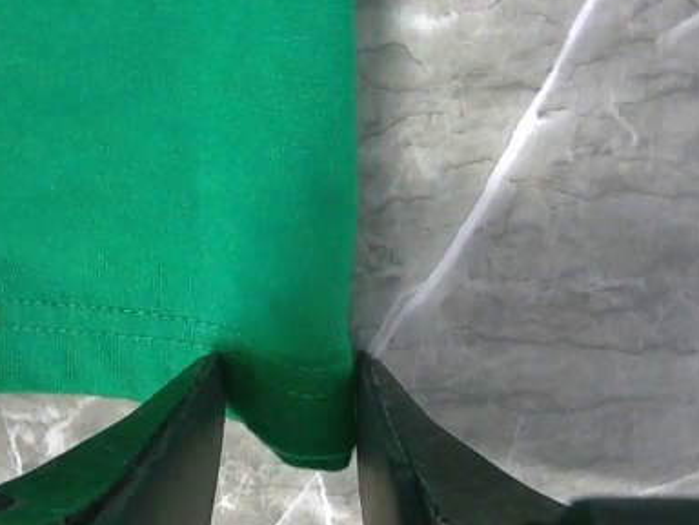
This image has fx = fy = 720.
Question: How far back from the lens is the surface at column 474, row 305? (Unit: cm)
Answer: Approximately 13.8 cm.

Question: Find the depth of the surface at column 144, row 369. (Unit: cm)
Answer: Approximately 15.5 cm.

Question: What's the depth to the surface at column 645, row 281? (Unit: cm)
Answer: Approximately 12.9 cm.

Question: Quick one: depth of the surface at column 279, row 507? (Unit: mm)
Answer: Approximately 174 mm.

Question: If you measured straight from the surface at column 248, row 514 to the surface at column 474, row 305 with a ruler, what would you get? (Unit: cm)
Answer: Approximately 8.5 cm.

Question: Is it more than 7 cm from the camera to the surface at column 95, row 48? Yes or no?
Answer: Yes.

